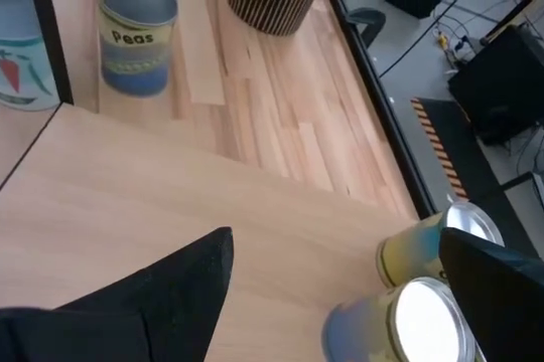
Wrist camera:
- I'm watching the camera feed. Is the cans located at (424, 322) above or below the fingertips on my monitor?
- below
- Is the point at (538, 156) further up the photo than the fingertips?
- yes
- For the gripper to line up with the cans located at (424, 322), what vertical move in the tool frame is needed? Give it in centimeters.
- 10.9 centimeters down
